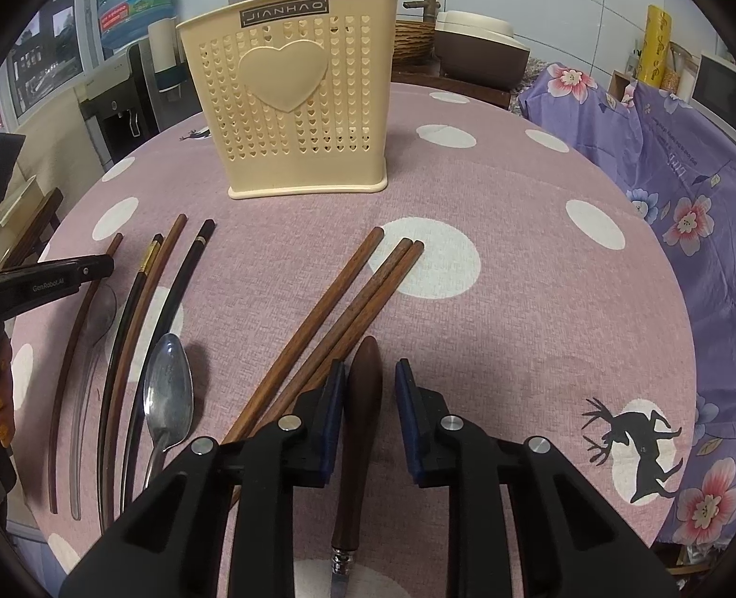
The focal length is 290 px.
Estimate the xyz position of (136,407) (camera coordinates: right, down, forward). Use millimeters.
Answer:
(-123, 58, 110)

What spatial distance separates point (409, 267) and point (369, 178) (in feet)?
0.286

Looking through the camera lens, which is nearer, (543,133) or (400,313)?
(400,313)

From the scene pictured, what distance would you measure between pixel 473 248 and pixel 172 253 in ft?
0.707

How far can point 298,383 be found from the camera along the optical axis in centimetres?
12.5

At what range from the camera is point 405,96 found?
0.389 metres

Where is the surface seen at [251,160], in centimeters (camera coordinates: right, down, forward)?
(-8.8, -10.4, 18.9)

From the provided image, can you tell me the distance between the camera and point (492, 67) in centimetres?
45.0

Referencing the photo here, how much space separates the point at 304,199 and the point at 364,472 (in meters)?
0.188

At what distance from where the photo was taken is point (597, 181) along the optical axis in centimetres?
25.8

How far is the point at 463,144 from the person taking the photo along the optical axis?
0.901 ft

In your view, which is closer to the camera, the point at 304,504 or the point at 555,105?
the point at 304,504

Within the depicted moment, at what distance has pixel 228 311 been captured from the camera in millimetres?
151

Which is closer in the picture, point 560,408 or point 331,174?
point 560,408

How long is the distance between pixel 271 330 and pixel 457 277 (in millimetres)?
108

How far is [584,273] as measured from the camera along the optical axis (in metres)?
0.168

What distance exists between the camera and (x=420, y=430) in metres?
0.073
